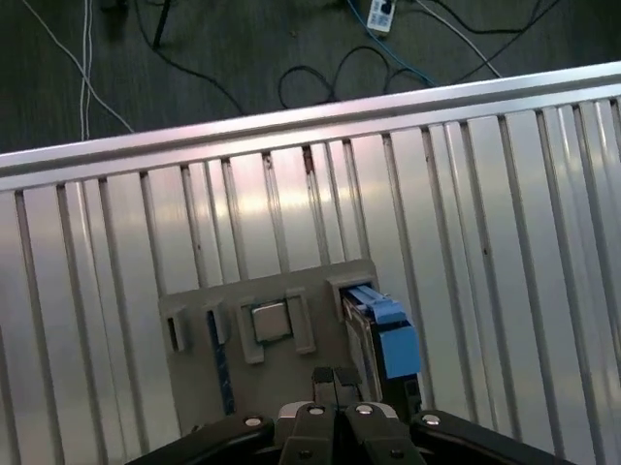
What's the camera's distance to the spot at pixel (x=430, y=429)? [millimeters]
Estimated at 108 millimeters.

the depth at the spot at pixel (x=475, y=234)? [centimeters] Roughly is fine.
Looks like 38 centimeters.

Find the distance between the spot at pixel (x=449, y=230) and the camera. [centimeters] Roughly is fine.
38 centimeters, roughly.

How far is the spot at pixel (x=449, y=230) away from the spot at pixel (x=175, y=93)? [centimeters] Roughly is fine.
110 centimeters

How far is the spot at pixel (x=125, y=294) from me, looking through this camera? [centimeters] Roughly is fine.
That's 37 centimeters.

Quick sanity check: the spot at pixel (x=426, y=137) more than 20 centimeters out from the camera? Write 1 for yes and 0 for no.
1

